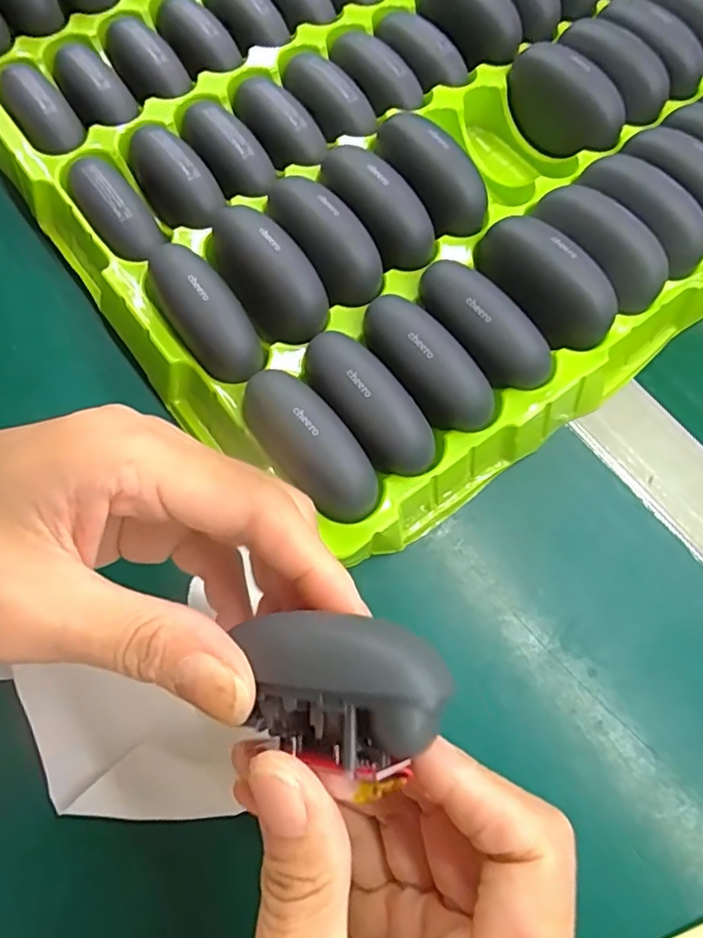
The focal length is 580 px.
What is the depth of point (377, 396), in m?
0.210
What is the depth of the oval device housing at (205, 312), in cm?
23.6
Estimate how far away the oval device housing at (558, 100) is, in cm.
29.3
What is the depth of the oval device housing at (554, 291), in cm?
24.5
